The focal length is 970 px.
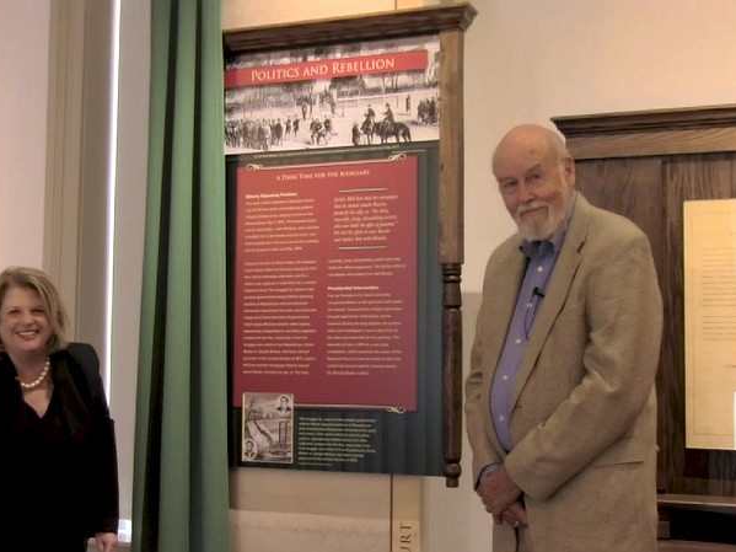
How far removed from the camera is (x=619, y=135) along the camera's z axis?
2.80 m

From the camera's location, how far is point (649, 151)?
278 cm

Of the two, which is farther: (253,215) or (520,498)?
(253,215)

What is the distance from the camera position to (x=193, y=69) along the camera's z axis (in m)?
3.08

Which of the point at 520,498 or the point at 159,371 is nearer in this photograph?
the point at 520,498

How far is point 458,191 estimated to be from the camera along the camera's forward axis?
2.78 m

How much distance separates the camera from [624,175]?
2808mm

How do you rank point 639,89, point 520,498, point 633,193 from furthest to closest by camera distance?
point 639,89, point 633,193, point 520,498

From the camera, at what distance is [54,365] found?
265 centimetres

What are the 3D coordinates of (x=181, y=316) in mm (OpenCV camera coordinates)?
(-586, 127, 3032)

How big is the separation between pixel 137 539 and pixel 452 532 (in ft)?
3.64

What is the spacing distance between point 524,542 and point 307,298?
1.05m

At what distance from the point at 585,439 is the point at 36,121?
2.34 m

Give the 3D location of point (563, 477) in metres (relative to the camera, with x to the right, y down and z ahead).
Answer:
(0.42, 0.44, 2.10)

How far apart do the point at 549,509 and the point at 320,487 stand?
986 millimetres

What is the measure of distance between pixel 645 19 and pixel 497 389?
5.59ft

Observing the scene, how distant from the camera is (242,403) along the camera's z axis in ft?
9.98

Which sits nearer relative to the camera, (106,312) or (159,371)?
(159,371)

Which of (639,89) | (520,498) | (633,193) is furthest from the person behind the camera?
(639,89)

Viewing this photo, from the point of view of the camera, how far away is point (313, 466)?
9.65ft

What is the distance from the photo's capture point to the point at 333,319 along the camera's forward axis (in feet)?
9.60

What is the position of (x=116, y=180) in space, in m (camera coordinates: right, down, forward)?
(-0.96, -0.37, 3.69)

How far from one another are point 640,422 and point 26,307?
160 cm
